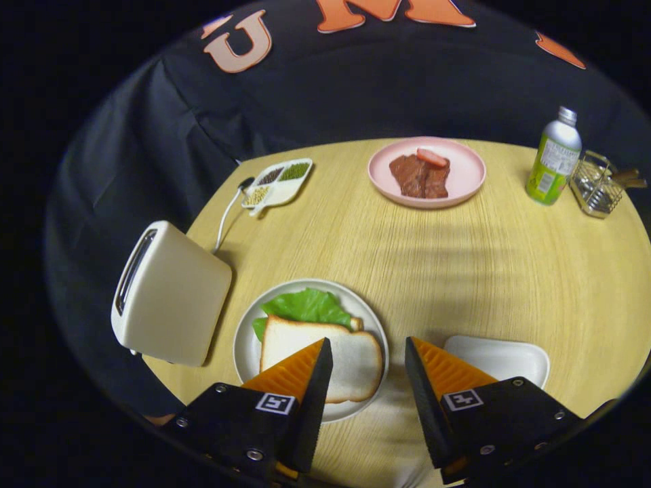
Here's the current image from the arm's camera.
[request] Give the pixel coordinates of a white tray. Write "absent" for anything that's not in the picture.
[reply] x=503, y=356
[request] Find a pink plate. Give the pixel, then the depth in millimeters. Write "absent" for anything that's not in the picture.
[reply] x=462, y=179, 302 mm
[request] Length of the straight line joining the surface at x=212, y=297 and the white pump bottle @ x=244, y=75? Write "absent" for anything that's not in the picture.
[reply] absent
[request] checking depth order, the surface at x=248, y=108 or the wooden table @ x=469, y=264 nearer the camera? Write "absent" for anything that's not in the picture.
[reply] The wooden table @ x=469, y=264 sits closer.
[request] How far back from the lens is the surface at x=218, y=345?
[reply] Approximately 299 mm.
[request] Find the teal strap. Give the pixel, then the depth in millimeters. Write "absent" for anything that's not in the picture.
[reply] absent
